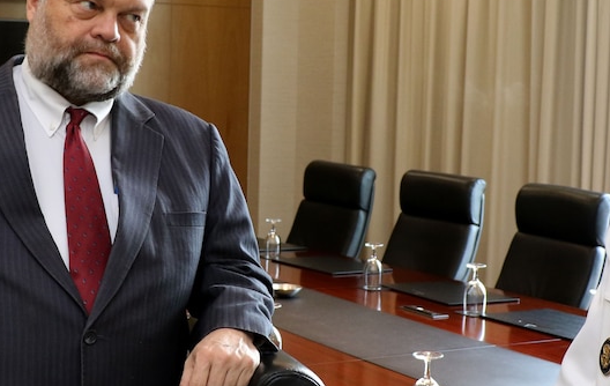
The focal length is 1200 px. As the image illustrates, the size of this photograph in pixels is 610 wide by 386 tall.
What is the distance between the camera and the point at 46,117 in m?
2.09

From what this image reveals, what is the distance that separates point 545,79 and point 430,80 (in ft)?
3.35

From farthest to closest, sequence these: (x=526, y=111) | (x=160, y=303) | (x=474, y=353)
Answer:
1. (x=526, y=111)
2. (x=474, y=353)
3. (x=160, y=303)

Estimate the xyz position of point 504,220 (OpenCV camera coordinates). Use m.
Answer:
(1.19, 0.17, 7.27)

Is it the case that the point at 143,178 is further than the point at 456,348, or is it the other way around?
the point at 456,348

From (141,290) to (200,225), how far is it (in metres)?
0.20

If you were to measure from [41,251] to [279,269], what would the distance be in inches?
123

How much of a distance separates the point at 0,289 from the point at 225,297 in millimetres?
371

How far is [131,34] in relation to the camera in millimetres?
2145

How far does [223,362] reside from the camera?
172 cm

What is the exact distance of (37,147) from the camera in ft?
6.76

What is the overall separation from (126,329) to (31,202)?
26cm

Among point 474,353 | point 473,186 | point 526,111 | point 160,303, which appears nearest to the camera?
point 160,303

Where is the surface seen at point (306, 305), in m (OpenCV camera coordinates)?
(0.01, 0.39, 4.15)

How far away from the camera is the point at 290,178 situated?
29.2 feet

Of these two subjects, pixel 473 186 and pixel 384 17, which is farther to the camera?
pixel 384 17

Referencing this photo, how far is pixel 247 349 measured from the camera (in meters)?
1.76

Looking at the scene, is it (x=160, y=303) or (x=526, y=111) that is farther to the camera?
(x=526, y=111)

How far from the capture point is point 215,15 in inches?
342

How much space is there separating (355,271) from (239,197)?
268cm

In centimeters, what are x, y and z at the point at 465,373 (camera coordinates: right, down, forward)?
(42, 48, 319)

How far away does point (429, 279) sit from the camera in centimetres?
477

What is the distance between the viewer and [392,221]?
26.8 feet
